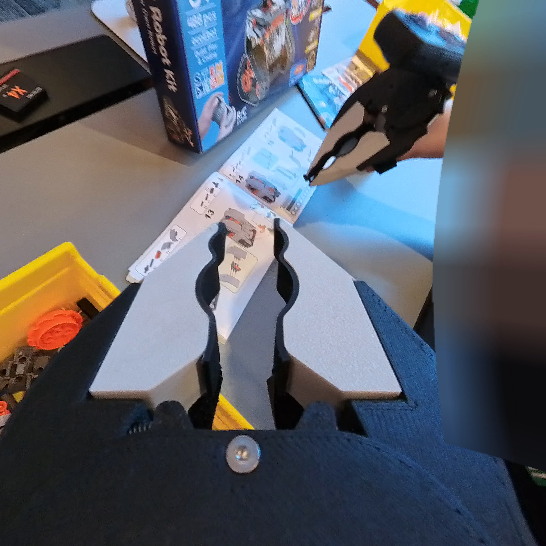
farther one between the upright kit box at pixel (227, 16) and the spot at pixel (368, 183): spot at pixel (368, 183)
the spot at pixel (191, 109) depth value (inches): 12.1
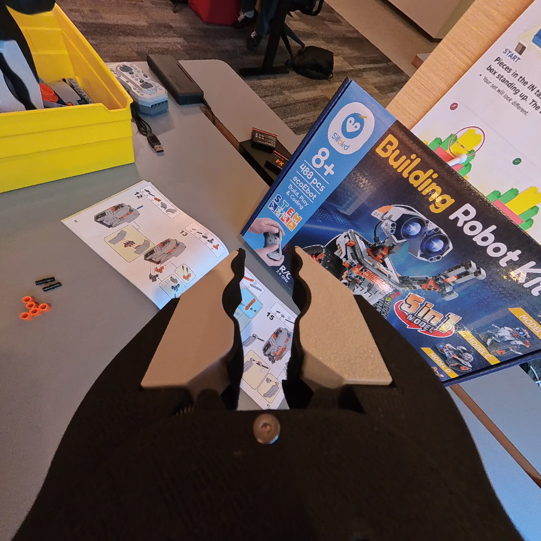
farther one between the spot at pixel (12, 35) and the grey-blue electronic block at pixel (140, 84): grey-blue electronic block at pixel (140, 84)
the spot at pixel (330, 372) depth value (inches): 2.6
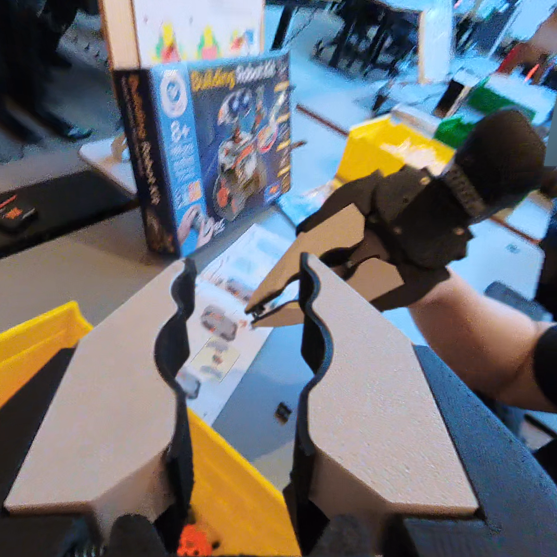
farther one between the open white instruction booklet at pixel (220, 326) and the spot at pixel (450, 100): spot at pixel (450, 100)
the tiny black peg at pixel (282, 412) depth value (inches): 17.5
